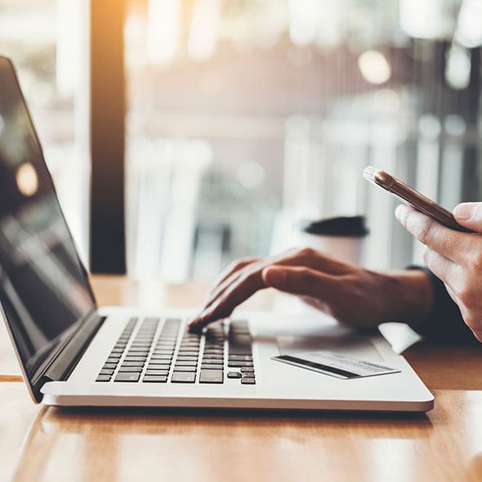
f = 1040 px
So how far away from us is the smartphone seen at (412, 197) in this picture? 0.765 meters.
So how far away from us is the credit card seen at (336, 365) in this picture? 0.793 meters.
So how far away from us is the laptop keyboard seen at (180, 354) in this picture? 0.811 meters.
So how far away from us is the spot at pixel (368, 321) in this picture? 0.932 meters.
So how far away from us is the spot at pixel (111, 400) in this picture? 0.715 meters.
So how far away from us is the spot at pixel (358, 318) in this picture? 0.931 meters.
